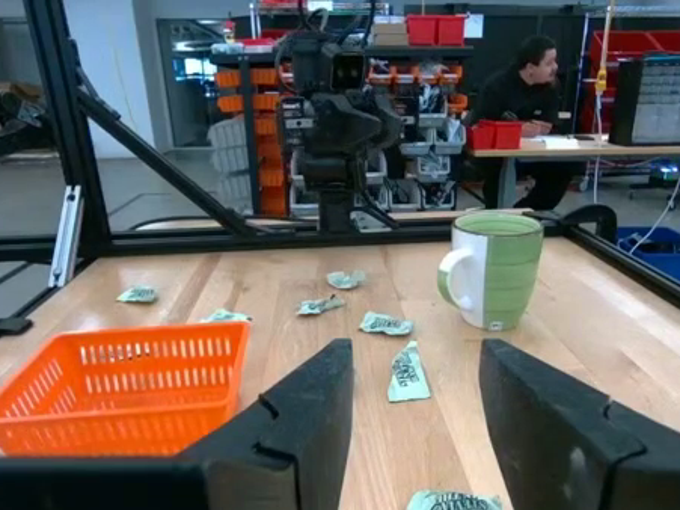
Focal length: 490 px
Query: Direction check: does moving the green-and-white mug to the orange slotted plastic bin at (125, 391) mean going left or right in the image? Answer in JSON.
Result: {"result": "left"}
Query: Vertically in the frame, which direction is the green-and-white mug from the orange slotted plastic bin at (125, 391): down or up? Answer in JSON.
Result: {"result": "up"}
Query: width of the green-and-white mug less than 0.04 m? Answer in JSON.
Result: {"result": false}
